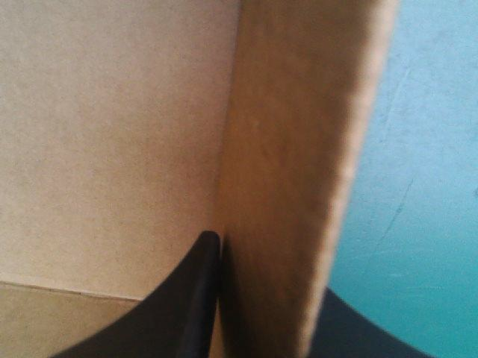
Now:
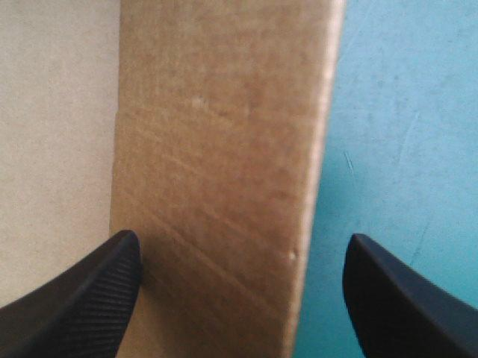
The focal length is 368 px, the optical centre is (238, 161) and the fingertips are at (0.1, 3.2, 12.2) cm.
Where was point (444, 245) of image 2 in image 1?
[426, 202]
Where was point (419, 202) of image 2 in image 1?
[404, 160]
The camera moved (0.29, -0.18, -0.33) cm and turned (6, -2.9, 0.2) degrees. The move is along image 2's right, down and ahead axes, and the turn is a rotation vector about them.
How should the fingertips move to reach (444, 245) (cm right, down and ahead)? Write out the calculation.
In image 1: (426, 202)
Lens distortion: small
Without the rotation = (426, 202) rotated by (-6, 2.9, -0.2) degrees = (454, 243)
Shift in x = 454 - 444 = 10 px
Pixels from centre = 454 - 238 = 216 px
Depth = (focal length * move right - pixels from centre * move ahead) / shift = (368 * 0.29 - 216 * (-0.33)) / 10 = (106.72 - (-71.28)) / 10 = 178 / 10 = 17.8 cm
Right of the camera = (x - centre x) * depth / focal length = (444 - 238) * 17.8 / 368 = 10.0 cm
Down from the camera = (y - centre y) * depth / focal length = (245 - 161) * 17.8 / 368 = 4.1 cm
From the fingertips = (right, down, depth) - fingertips = (10.0, 4.1, 17.8) - (0.1, 3.2, 12.2) = (9.9, 0.9, 5.6) cm
Between the fingers? no
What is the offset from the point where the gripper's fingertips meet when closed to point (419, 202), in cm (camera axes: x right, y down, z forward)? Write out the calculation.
In image 1: (404, 160)
Lens distortion: small
Without the rotation = (404, 160) rotated by (-6, 2.9, -0.2) degrees = (428, 198)
Shift in x = 428 - 419 = 9 px, too small to triangulate
Depth: about 17.3 cm
Right of the camera = (x - centre x) * depth / focal length = (419 - 238) * 17.3 / 368 = 8.5 cm
Down from the camera = (y - centre y) * depth / focal length = (202 - 161) * 17.3 / 368 = 1.9 cm
From the fingertips = (right, down, depth) - fingertips = (8.5, 1.9, 17.3) - (0.1, 3.2, 12.2) = (8.4, -1.3, 5.1) cm
Between the fingers? no
